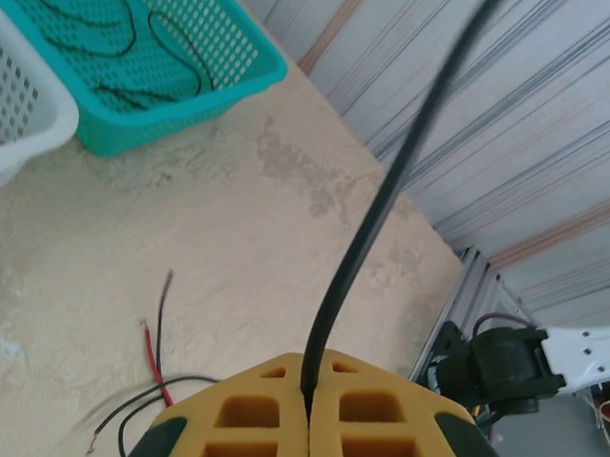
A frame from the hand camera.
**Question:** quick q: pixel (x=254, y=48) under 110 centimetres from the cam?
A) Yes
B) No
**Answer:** A) Yes

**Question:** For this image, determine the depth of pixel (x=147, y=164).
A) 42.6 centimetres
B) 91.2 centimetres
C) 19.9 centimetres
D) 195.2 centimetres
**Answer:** A) 42.6 centimetres

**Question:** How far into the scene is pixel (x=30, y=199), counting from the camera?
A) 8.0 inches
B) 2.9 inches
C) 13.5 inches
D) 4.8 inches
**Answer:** C) 13.5 inches

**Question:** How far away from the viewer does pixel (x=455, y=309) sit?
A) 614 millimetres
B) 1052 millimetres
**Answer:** A) 614 millimetres

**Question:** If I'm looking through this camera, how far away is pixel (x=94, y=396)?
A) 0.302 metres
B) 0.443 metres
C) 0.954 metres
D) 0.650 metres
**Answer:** A) 0.302 metres

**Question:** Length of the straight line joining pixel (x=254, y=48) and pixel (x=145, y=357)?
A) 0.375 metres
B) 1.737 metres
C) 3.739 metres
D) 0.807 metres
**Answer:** A) 0.375 metres

